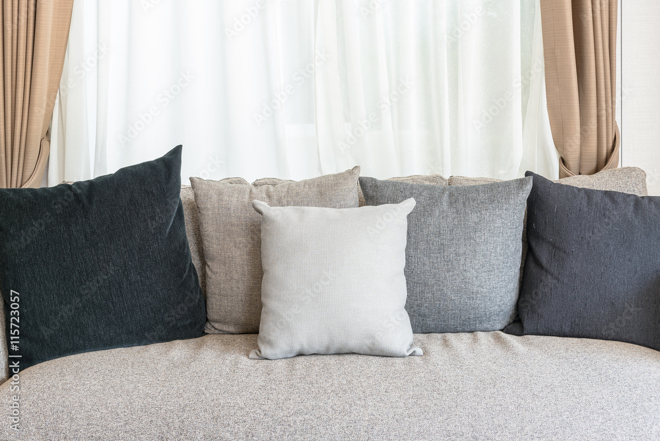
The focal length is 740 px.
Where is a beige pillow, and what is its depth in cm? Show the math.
Position in the image: (244, 239)
Opposite edges: (204, 329), (355, 167)
Size in the image = √((355 - 204)² + (329 - 167)²) = 221 px
Actual size ≈ 65.9 cm
Distance from the camera = focal length × actual size / size in the image = 740 × 65.9 / 221 = 220.7 cm
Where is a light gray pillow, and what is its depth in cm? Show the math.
Position in the image: (334, 282)
Opposite edges: (325, 353), (342, 209)
Size in the image = √((342 - 325)² + (353 - 209)²) = 145 px
Actual size ≈ 39.1 cm
Distance from the camera = focal length × actual size / size in the image = 740 × 39.1 / 145 = 199.5 cm
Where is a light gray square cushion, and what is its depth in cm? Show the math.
Position in the image: (460, 251)
Opposite edges: (444, 187), (478, 329)
Size in the image = √((478 - 444)² + (329 - 187)²) = 146 px
Actual size ≈ 42.7 cm
Distance from the camera = focal length × actual size / size in the image = 740 × 42.7 / 146 = 216.4 cm
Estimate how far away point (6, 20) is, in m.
2.717
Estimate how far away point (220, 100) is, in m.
2.896
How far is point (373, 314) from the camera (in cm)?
196.4
